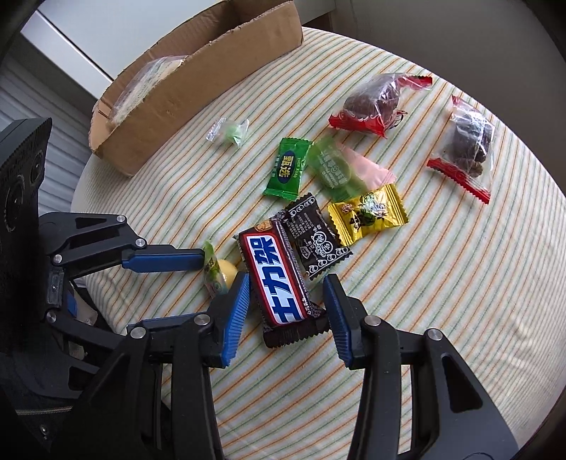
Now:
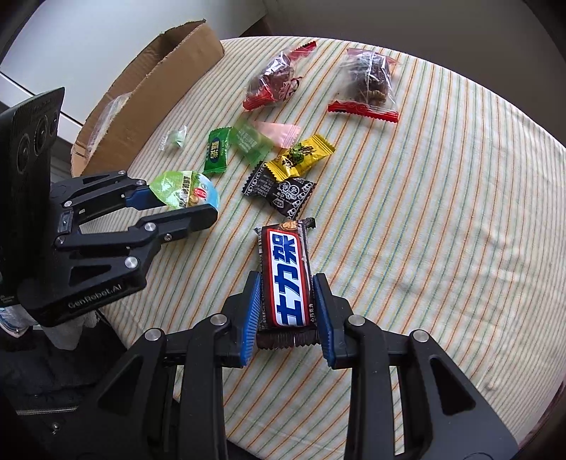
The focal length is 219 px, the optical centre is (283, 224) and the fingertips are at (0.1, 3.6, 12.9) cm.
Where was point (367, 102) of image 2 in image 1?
[468, 172]
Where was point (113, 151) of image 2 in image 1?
[146, 126]
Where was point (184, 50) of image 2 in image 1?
[262, 25]
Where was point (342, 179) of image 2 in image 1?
[426, 252]
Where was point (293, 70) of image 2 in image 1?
[399, 101]
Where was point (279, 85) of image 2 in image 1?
[387, 116]
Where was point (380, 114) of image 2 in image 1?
[475, 190]
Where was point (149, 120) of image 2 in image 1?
[198, 97]
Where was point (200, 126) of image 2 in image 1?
[266, 125]
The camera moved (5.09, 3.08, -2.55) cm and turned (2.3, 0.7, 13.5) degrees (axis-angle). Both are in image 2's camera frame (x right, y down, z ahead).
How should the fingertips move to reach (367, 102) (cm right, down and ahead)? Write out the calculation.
In image 1: (468, 172)
Lens distortion: too large to triangulate
Estimated depth ≈ 13.5 cm
Right of the camera ≈ 6.2 cm
Down from the camera ≈ -9.0 cm
Offset = (right, down, depth) - fingertips = (6.2, -9.0, 13.5) - (0.1, 3.6, 12.9) = (6.1, -12.6, 0.6) cm
If I closed now, would that point be between the fingertips? no
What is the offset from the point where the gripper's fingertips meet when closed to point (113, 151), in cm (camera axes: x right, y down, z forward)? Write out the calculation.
In image 1: (146, 126)
Lens distortion: too large to triangulate
Estimated depth ≈ 18.4 cm
Right of the camera ≈ -19.6 cm
Down from the camera ≈ -8.3 cm
Offset = (right, down, depth) - fingertips = (-19.6, -8.3, 18.4) - (0.1, 3.6, 12.9) = (-19.7, -11.9, 5.5) cm
If I closed now, would that point be between the fingertips? no
